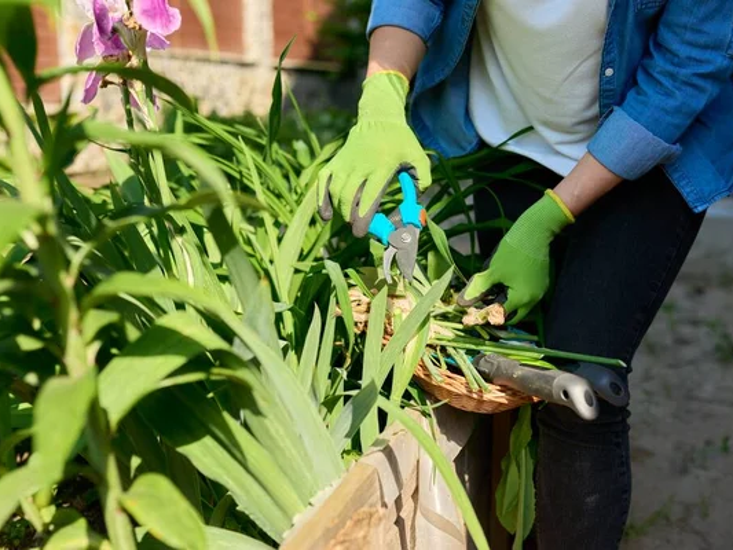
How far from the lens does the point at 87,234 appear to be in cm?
96

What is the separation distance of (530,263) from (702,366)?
1881 millimetres

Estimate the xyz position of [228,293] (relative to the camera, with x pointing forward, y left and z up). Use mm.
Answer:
(1106, 189, -25)

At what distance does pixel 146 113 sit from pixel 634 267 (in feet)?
2.37

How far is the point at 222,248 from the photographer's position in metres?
0.70

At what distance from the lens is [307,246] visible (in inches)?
52.5

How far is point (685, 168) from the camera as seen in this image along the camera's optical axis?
119 cm

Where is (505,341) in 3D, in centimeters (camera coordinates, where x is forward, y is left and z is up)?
(116, -20, -10)

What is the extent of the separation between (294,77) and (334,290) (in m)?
6.88

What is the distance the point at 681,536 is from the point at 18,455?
1402 mm

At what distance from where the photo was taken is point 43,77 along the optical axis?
63 centimetres

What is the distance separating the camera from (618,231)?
3.96 ft

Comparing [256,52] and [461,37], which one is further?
[256,52]

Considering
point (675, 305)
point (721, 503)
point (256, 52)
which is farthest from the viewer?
point (256, 52)

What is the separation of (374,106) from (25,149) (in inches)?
30.8

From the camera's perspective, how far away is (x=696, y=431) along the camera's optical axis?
2337 millimetres

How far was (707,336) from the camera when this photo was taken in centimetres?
311

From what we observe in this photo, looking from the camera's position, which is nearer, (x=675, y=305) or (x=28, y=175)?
(x=28, y=175)

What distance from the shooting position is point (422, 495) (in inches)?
41.4

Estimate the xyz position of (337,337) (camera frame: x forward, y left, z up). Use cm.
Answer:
(117, 4, -9)

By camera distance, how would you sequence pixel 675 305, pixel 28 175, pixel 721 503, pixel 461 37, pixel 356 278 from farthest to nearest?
pixel 675 305 → pixel 721 503 → pixel 461 37 → pixel 356 278 → pixel 28 175

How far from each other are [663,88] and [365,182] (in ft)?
1.46

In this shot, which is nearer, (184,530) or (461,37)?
(184,530)
